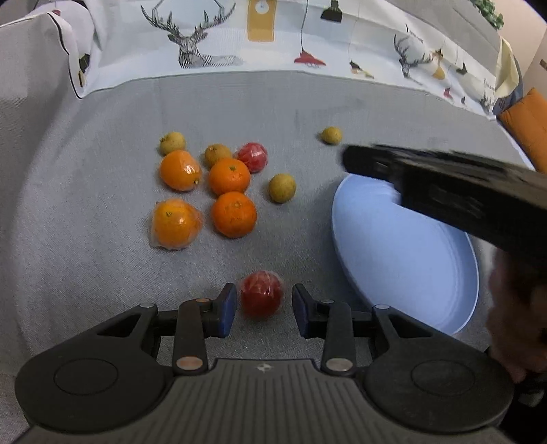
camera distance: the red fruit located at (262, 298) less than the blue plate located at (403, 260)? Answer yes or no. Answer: Yes
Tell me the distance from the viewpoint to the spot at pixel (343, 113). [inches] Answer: 14.5
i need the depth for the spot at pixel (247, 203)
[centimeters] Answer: 20.6
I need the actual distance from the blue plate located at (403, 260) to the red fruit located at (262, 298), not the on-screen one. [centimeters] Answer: 16.1
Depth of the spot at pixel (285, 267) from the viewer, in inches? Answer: 8.3
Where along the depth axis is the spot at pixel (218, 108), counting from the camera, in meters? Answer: 0.312
